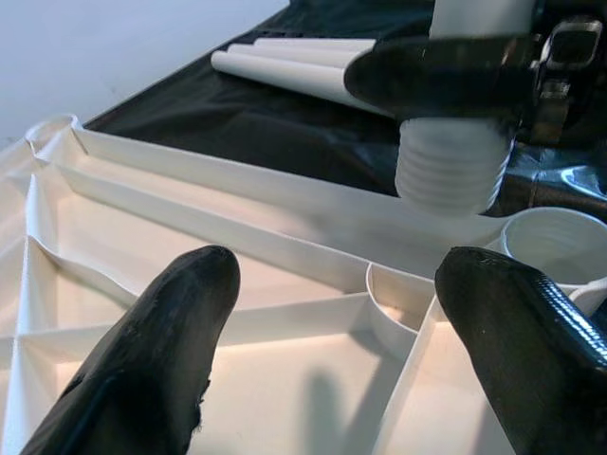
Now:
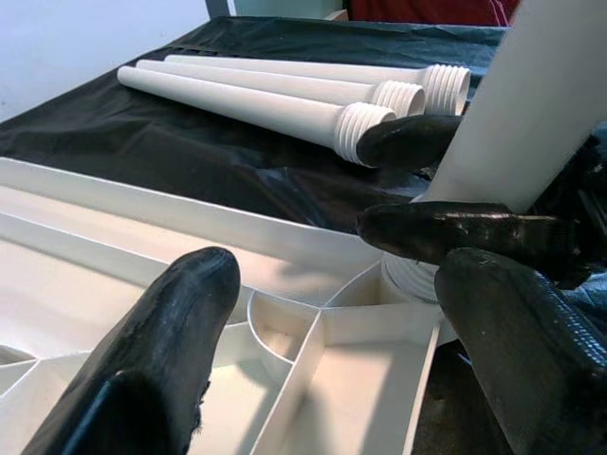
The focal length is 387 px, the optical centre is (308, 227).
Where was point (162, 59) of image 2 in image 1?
[252, 43]
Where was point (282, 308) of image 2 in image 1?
[396, 281]
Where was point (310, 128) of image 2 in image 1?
hidden
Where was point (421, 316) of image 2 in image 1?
hidden
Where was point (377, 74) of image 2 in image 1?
hidden
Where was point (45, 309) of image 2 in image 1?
hidden
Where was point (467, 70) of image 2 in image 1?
hidden
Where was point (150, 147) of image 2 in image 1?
[246, 127]
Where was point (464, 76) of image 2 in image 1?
hidden
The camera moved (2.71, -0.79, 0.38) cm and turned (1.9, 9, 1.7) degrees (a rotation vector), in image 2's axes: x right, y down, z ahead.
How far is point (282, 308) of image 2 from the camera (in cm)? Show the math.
Match in image 1: (396, 281)
Lens distortion: small
With the camera's turn undone = (396, 281) rotated by (-1.9, -9, -1.7) degrees = (336, 291)
Parallax in x = 336 - 282 = 54 px
Pixels from centre = 336 - 308 = 28 px
Depth = (focal length * move right - pixels from centre * move ahead) / parallax = (387 * 2.71 - 28 * 0.38) / 54 = (1048.77 - 10.64) / 54 = 1038.13 / 54 = 19.2 cm
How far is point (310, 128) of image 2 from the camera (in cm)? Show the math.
Match in image 1: hidden, so can't triangulate
Depth by eye: about 33.4 cm
